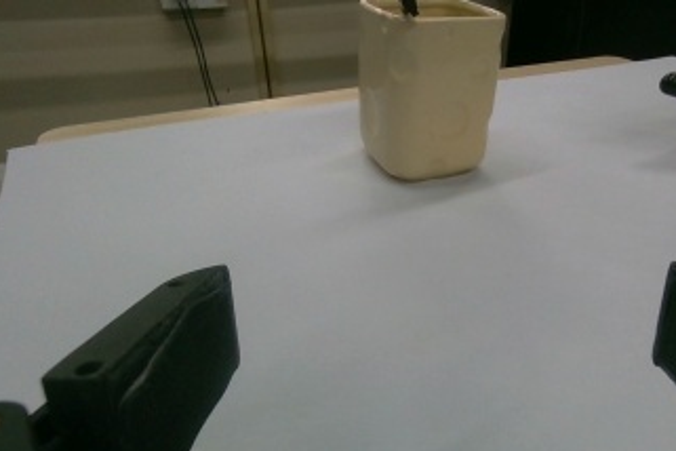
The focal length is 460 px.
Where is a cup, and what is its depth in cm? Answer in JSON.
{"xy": [428, 53], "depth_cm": 27.4}
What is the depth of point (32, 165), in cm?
33.8
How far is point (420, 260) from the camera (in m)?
0.261
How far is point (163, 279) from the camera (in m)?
0.241
